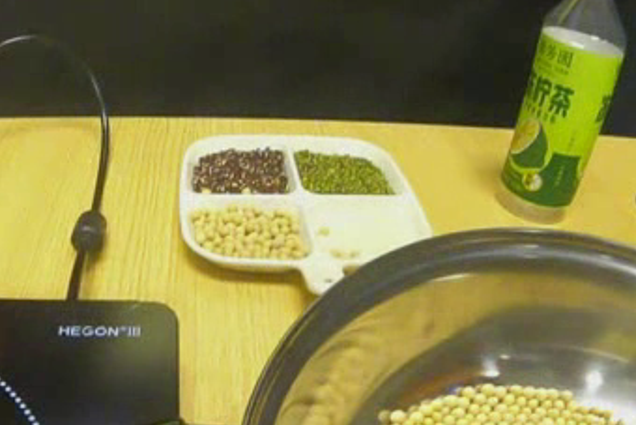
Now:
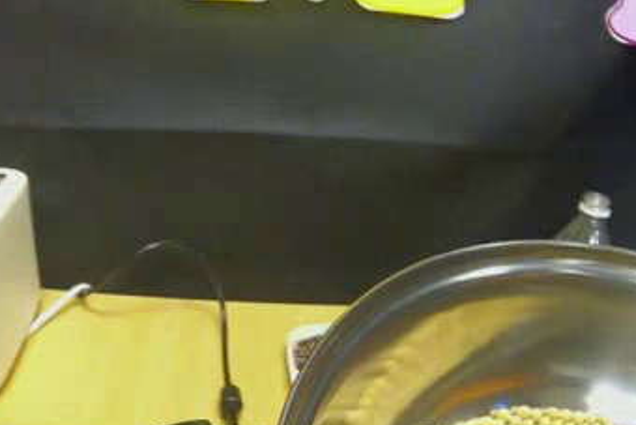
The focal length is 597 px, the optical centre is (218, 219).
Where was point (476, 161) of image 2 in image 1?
out of view
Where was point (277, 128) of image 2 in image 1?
out of view
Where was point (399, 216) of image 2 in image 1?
[341, 25]
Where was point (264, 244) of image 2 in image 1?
[171, 62]
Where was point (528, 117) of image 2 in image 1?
out of view
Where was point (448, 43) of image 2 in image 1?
out of view
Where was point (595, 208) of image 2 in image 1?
out of view
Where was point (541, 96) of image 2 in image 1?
out of view
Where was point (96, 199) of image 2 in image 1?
out of view
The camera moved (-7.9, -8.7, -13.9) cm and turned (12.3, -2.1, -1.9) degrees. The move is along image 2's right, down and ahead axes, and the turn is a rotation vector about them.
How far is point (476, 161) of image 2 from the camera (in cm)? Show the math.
In image 1: out of view, so can't triangulate
Estimated depth: about 70.1 cm
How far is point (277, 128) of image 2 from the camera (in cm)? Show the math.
In image 1: out of view, so can't triangulate
Estimated depth: about 70.1 cm
